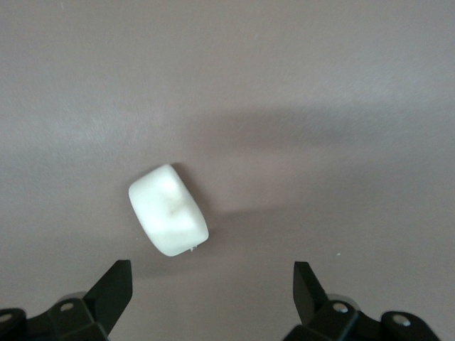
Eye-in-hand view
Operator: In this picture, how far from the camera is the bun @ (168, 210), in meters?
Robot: 0.186
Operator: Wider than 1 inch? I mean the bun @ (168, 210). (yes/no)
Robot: Yes
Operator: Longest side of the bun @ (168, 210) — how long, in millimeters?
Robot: 62
